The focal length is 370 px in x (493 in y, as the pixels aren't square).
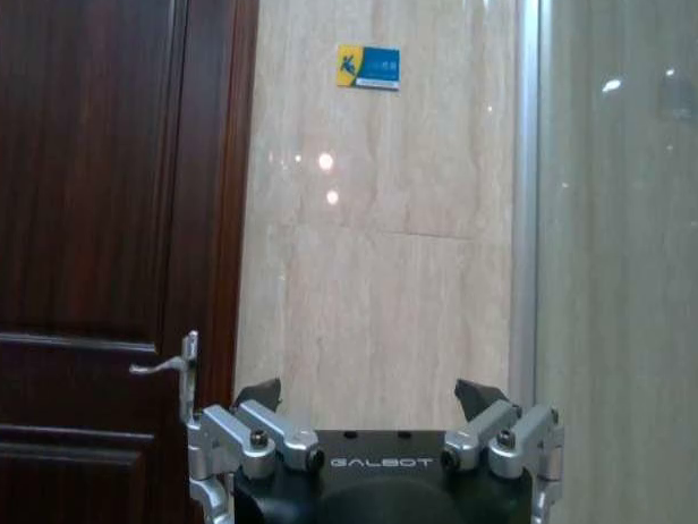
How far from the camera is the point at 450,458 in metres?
0.129

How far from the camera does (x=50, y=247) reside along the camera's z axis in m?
0.778

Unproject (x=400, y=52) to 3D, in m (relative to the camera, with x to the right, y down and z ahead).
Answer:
(0.101, -0.306, 0.720)

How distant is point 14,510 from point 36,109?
624 millimetres

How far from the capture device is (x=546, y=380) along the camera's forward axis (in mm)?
630

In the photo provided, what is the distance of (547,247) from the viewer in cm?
64.9

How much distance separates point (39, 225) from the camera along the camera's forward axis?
2.563 ft

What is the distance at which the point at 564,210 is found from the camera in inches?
25.75

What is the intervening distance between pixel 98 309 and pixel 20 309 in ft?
0.523

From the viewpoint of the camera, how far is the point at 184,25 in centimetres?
81.3

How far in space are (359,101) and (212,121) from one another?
1.075ft

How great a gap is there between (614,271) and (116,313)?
0.971 meters

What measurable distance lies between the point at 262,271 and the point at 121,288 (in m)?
0.331

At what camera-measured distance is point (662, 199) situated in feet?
2.223

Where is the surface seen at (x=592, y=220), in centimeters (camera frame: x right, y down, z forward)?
(43.9, -5.6, 66.2)

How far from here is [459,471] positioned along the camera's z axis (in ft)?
0.421

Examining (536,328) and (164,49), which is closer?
(536,328)

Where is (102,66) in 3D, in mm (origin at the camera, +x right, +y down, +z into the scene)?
(-539, -320, 807)

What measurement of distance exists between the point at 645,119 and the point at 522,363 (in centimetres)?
41.3
